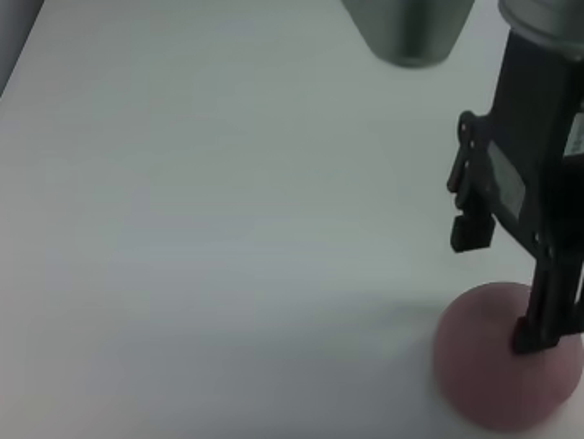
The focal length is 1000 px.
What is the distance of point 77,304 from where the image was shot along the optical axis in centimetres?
56.9

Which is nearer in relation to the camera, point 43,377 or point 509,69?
point 509,69

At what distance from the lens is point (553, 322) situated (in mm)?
417

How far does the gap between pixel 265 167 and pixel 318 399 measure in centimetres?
15.8

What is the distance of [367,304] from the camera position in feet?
1.76

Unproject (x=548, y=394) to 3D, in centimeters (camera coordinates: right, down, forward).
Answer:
(12.0, 8.1, 47.9)

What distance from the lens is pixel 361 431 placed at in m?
0.50

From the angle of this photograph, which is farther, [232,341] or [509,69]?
[232,341]

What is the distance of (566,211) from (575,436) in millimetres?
154

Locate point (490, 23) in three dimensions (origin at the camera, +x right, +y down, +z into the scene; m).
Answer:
(0.126, -0.125, 0.638)

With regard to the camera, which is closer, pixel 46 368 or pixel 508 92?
pixel 508 92

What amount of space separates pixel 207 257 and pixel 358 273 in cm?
8.8

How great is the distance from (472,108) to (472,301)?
0.15 m

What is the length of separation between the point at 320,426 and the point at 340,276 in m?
0.09

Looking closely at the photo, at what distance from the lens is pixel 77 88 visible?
0.67 m

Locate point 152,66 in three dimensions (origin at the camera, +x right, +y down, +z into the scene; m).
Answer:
(-0.095, -0.105, 0.673)

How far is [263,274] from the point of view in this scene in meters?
0.56

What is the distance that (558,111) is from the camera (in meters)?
0.35

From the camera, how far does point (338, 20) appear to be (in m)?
0.67

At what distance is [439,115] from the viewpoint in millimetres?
604

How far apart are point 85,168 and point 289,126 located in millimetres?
132
